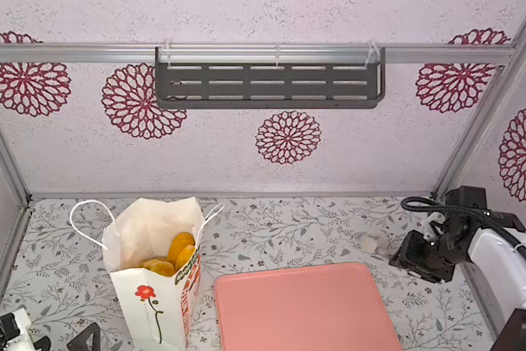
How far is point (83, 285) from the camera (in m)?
1.056
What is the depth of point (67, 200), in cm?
123.8
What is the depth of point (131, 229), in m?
0.886
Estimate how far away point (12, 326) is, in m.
0.563
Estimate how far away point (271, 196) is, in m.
1.258
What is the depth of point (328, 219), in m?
1.194
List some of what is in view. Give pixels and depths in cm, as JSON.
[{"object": "white floral paper bag", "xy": [157, 309], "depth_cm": 83.6}, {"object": "yellow croissant fake bread", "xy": [181, 240], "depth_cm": 95.3}, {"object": "pink plastic tray", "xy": [291, 313], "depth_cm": 99.6}]
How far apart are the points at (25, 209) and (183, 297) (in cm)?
68.4
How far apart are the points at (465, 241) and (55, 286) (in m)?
0.859
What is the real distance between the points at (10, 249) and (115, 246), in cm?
48.2
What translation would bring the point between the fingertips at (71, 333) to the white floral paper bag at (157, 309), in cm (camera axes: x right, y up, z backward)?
11.1, 1.0, -16.1
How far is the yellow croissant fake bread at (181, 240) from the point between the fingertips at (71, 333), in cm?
34.4
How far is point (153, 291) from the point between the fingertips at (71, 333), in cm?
16.9
